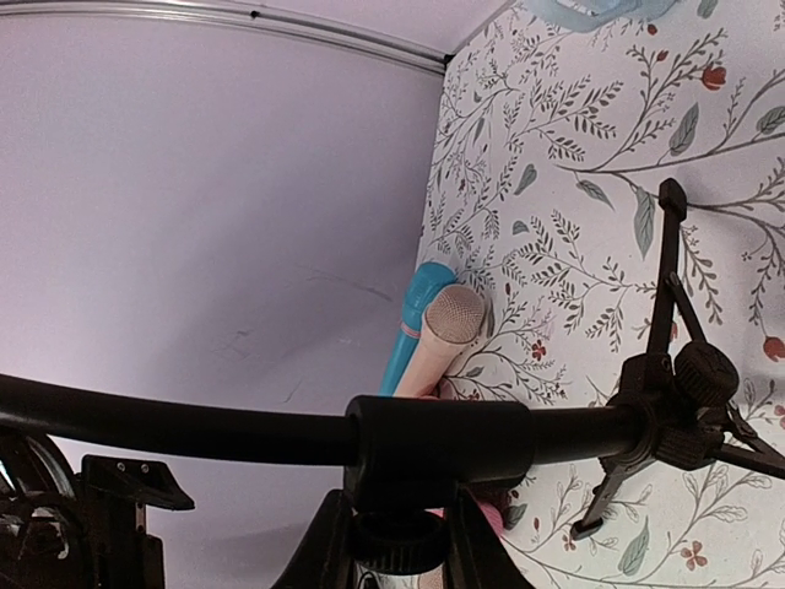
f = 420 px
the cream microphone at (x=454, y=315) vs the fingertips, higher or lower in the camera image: higher
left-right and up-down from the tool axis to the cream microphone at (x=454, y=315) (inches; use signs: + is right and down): 1.8, 2.6
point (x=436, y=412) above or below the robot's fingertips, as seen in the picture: above
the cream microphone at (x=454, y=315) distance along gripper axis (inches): 8.7
